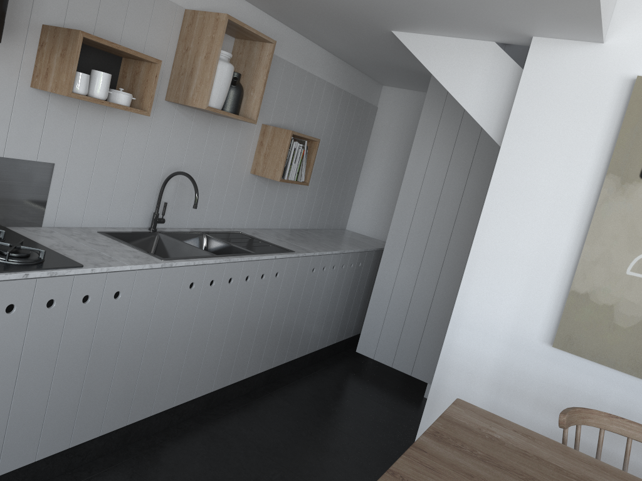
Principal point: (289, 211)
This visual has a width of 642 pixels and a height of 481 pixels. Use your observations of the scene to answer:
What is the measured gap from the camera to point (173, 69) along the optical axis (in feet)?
9.57

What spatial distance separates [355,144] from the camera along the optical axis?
5.01 metres

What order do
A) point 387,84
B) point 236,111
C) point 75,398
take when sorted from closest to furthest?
point 75,398, point 236,111, point 387,84

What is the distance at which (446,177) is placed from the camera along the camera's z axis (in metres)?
3.99

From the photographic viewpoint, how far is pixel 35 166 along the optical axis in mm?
2416

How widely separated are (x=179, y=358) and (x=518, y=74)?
86.5 inches

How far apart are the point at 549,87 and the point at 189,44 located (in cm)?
177

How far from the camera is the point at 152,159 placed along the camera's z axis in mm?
2986

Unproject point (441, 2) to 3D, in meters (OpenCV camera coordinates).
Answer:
(0.67, -0.92, 2.44)

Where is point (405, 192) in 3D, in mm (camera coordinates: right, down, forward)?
(870, -137, 4146)

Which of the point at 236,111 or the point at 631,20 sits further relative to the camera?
the point at 236,111

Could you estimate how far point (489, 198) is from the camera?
268 cm

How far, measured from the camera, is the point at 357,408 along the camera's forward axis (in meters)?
3.57

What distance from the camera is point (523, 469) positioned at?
4.42ft

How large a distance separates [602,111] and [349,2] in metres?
1.29

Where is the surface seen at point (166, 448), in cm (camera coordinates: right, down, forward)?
(-57, 112, 261)

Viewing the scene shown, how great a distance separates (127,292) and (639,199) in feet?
7.10

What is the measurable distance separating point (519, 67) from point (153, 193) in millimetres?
2025

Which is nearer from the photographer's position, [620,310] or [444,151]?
[620,310]

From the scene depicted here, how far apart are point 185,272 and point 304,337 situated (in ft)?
5.03

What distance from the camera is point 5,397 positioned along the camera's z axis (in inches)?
75.8

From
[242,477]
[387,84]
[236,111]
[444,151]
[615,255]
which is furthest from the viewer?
[387,84]

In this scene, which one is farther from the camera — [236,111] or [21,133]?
[236,111]
